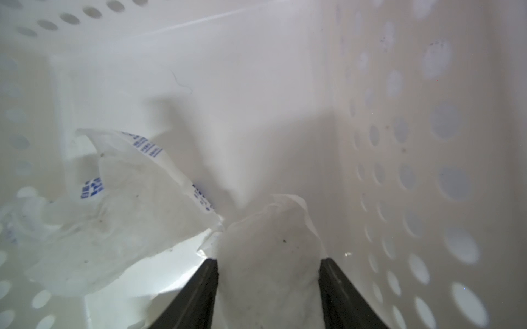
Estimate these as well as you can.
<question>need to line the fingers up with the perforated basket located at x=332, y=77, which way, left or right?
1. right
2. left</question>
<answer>1</answer>
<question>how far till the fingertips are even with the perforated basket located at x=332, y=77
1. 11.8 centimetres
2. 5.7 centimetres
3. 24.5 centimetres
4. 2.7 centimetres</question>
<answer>2</answer>
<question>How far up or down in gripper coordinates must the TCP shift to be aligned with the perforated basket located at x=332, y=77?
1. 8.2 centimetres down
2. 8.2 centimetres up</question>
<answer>2</answer>
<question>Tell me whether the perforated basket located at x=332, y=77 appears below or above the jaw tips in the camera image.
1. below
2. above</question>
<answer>2</answer>
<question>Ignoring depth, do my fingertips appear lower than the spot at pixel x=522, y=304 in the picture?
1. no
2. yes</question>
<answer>1</answer>
